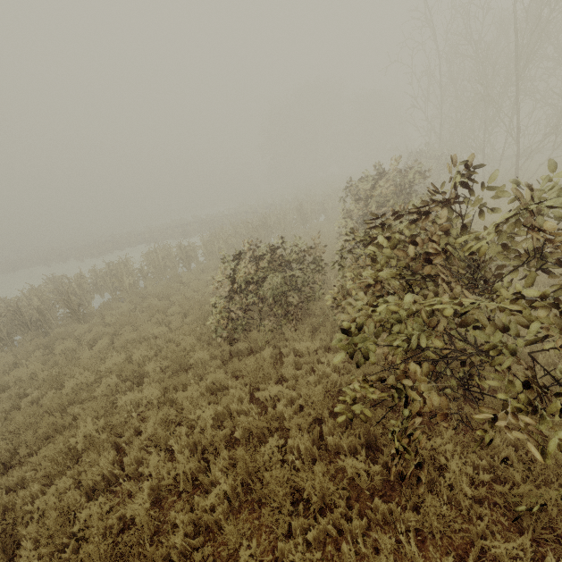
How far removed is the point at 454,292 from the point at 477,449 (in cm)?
221

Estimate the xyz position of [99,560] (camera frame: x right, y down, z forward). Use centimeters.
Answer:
(-228, 351, 358)

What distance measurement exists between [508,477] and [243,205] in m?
34.8

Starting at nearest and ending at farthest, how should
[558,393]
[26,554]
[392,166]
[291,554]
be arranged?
[558,393]
[291,554]
[26,554]
[392,166]

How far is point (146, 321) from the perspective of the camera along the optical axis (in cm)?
1033

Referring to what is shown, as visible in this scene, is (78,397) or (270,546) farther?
(78,397)

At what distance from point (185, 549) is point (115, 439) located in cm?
271

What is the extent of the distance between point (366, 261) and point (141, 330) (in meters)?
7.86

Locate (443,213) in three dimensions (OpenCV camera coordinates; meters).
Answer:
(1.90, -0.80, 3.34)

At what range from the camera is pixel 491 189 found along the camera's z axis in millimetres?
3355

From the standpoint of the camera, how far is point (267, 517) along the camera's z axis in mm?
3763

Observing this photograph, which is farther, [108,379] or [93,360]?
[93,360]

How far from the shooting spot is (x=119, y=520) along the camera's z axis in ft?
13.8

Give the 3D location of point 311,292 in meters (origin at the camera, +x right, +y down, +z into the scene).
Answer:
(0.80, 0.30, 7.54)

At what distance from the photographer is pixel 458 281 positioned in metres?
3.60

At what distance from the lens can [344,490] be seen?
13.0ft

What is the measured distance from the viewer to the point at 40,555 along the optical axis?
3.82 meters

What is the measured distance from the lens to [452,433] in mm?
3823

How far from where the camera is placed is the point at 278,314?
8.44 metres

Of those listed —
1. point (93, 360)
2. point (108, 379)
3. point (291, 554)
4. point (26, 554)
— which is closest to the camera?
point (291, 554)

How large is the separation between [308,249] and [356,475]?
4.78 meters

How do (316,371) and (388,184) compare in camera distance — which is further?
(388,184)
